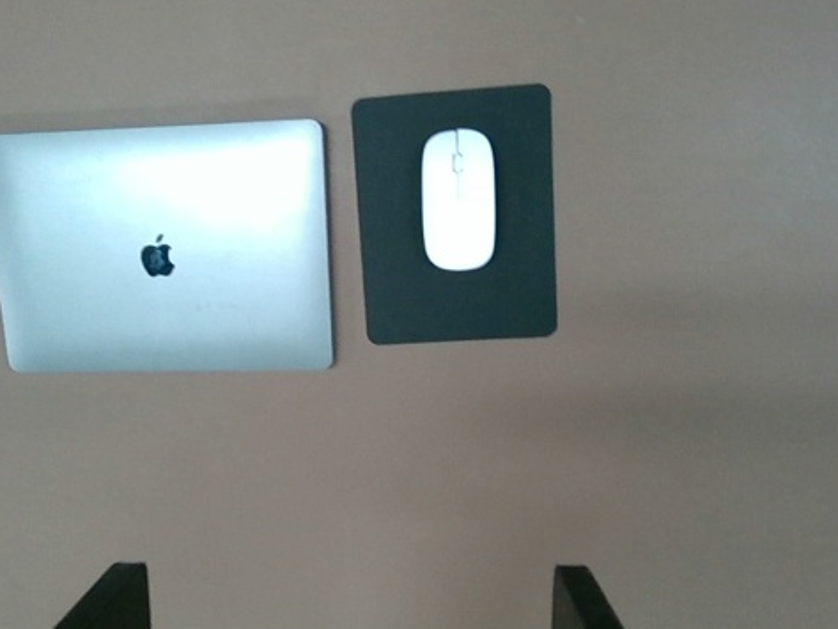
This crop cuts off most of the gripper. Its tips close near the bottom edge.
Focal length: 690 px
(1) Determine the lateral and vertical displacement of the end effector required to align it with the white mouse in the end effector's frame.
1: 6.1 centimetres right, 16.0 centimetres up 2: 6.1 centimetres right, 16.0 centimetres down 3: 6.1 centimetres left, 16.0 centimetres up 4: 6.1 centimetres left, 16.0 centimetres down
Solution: 1
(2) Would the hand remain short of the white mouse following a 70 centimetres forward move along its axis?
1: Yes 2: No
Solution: 2
